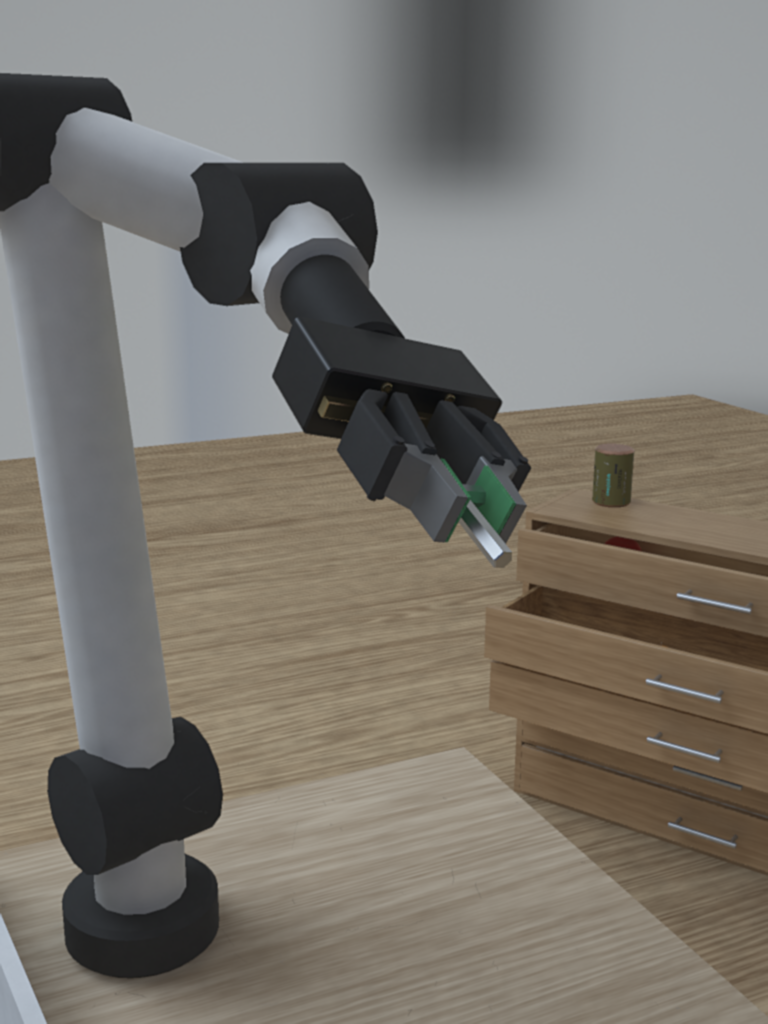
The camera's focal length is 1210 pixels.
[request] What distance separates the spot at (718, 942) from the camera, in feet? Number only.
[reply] 6.5
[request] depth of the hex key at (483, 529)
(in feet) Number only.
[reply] 1.6
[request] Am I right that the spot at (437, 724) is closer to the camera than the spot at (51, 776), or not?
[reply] No
